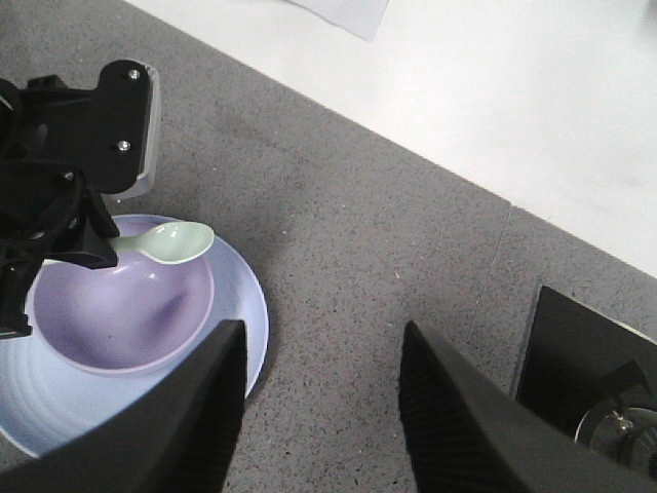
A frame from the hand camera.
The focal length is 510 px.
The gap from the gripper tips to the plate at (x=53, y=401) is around 0.356 m.
